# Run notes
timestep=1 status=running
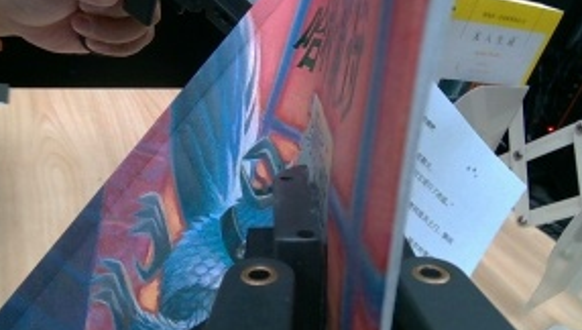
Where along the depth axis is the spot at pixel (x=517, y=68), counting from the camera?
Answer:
The spot at pixel (x=517, y=68) sits about 37.4 cm away.
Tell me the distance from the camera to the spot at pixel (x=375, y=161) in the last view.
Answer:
Estimated at 6.2 cm.
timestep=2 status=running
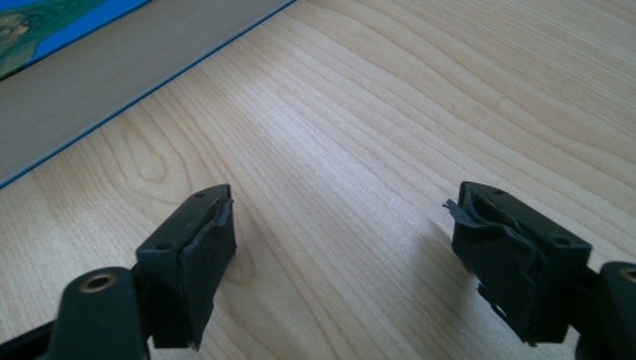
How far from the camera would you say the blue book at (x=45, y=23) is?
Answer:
I'd say 10.4 cm.
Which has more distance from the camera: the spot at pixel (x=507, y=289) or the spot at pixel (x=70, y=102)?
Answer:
The spot at pixel (x=70, y=102), by depth.
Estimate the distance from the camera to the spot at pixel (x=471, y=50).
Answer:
It's roughly 15.2 cm from the lens.
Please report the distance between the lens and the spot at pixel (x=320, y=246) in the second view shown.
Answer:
Looks like 10.5 cm.
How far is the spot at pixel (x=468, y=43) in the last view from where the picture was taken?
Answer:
Estimated at 15.5 cm.
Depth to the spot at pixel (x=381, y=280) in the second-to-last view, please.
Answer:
Estimated at 6.1 cm.
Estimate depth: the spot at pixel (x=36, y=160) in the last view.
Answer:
It's roughly 11.9 cm from the lens.
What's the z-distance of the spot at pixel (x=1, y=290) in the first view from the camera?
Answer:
About 27.5 cm from the camera.
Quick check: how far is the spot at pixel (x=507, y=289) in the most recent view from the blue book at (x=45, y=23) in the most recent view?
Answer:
roughly 15.1 cm
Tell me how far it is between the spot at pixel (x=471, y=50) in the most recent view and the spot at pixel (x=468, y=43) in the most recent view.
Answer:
About 0.5 cm, straight-line.
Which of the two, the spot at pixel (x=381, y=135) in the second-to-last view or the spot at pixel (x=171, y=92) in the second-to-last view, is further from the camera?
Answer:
The spot at pixel (x=171, y=92) in the second-to-last view sits farther back.
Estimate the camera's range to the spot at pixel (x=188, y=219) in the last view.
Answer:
7.1 cm or so.
